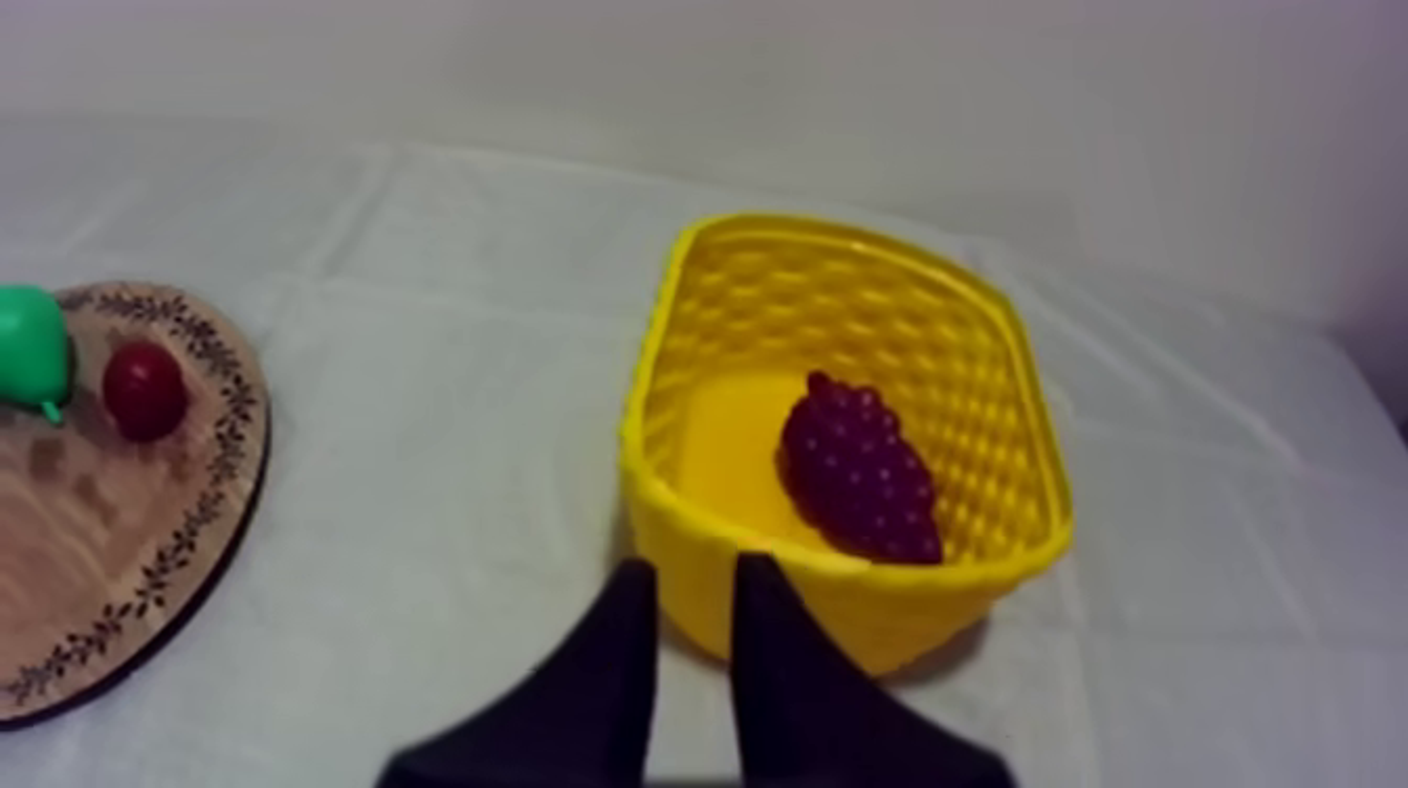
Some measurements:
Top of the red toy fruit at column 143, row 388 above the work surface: 4.3cm.
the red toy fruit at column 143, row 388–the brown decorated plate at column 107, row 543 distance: 8.2cm.
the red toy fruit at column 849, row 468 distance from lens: 38.5cm.
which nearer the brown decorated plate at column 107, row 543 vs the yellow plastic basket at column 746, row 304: The brown decorated plate.
